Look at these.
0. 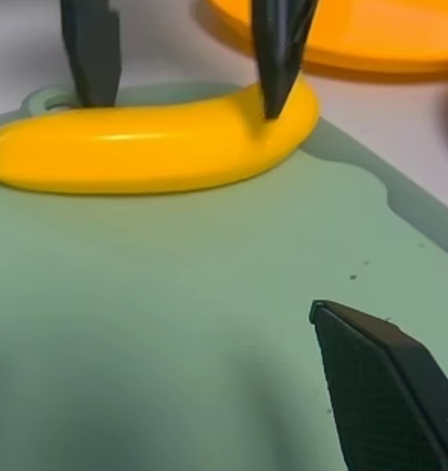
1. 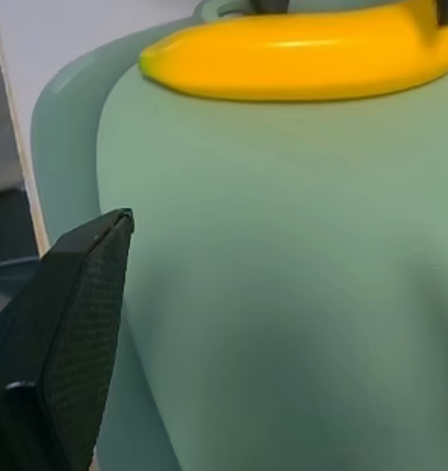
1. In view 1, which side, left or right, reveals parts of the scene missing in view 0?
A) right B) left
B) left
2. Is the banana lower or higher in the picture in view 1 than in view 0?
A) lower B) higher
B) higher
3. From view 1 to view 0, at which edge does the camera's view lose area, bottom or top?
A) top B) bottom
B) bottom
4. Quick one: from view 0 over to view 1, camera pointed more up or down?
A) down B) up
A) down
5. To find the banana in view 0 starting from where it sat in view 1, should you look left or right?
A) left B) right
A) left
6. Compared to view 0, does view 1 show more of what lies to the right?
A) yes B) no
B) no
